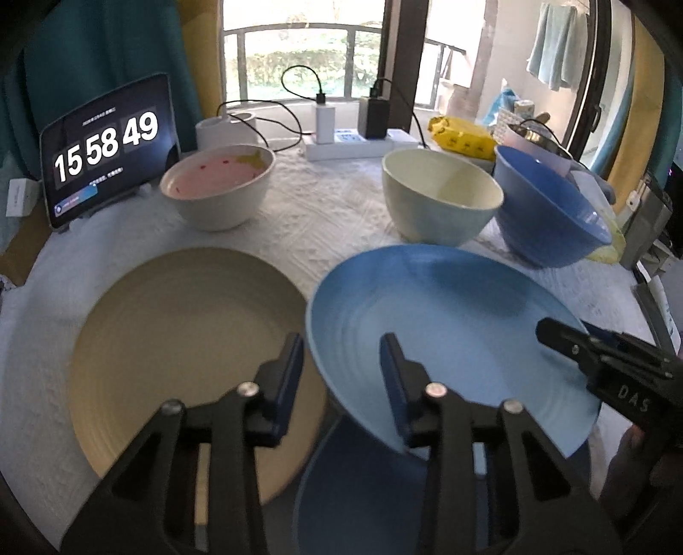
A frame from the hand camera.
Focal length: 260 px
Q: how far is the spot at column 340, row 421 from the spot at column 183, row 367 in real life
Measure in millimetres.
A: Approximately 112 millimetres.
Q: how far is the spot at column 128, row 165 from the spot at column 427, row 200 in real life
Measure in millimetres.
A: Approximately 390 millimetres.
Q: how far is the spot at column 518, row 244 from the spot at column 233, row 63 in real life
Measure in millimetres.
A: Approximately 1925 millimetres.
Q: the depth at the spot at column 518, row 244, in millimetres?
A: 219 millimetres.
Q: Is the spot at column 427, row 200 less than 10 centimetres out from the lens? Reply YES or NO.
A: NO.
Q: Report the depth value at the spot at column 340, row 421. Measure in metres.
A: About 0.115 metres from the camera.
